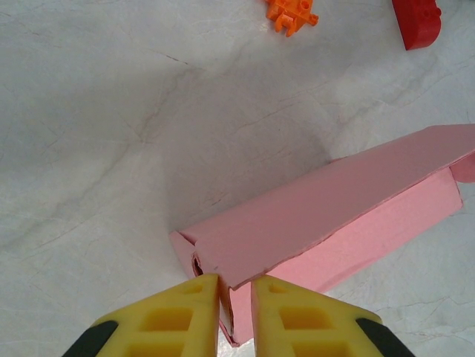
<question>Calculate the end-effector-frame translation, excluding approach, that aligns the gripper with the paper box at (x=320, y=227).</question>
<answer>You point straight at the paper box at (x=320, y=227) after moving 3.0 cm to the right and 1.3 cm up.</answer>
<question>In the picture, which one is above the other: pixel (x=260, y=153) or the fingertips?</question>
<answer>Pixel (x=260, y=153) appears above the fingertips in the picture.</answer>
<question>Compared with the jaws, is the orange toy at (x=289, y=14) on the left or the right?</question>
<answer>In this image, the orange toy at (x=289, y=14) sits on the gripper's right.</answer>
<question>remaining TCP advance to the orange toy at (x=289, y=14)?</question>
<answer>The along-axis distance from the fingertips to the orange toy at (x=289, y=14) works out to 20.6 cm.</answer>
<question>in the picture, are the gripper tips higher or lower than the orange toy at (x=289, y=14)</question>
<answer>In the picture, the gripper tips appear lower than the orange toy at (x=289, y=14).</answer>
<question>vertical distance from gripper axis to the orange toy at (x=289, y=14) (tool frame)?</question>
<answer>Looking through the wrist camera, the vertical separation between the gripper's forward line and the orange toy at (x=289, y=14) is 9.0 cm up.</answer>
